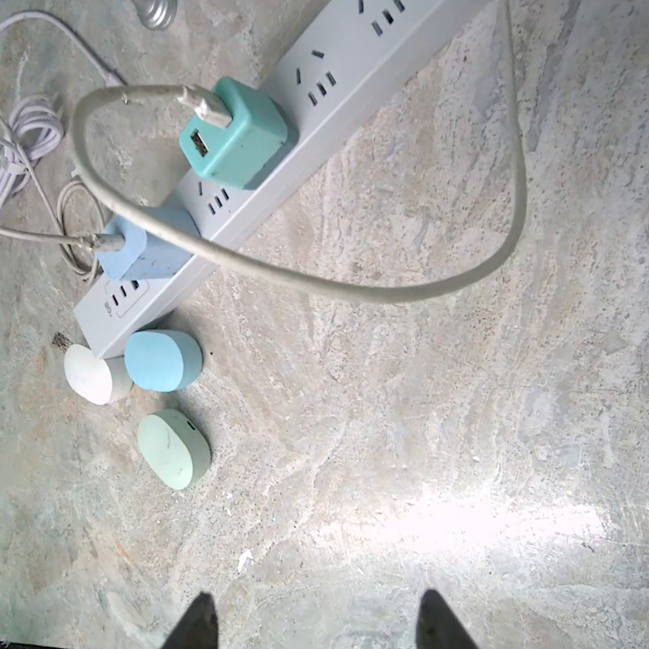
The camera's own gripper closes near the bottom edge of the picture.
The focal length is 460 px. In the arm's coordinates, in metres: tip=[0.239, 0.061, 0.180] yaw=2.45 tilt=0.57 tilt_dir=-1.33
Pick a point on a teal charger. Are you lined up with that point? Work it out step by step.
Teal charger: pixel (229, 154)
Where the gripper would land: (460, 412)
Error right in the image ≈ -0.101 m
Error up in the image ≈ 0.125 m
Image right, in the arm's axes = (cos(yaw), sin(yaw)) = (cos(2.45), sin(2.45)) = (-0.770, 0.638)
Image up, in the arm's axes = (-sin(yaw), cos(yaw)) = (-0.638, -0.770)
Move = error right × image right + error up × image up = -0.101 × (-0.770, 0.638) + 0.125 × (-0.638, -0.770) = (-0.002, -0.161) m
Target = tip + move = (0.239, 0.061) + (-0.002, -0.161) = (0.237, -0.100) m
Length of the move = √((-0.002)² + (-0.161)²) = 0.161 m
Lined up (within 0.02 m)? 0.161 ≥ 0.02, so no
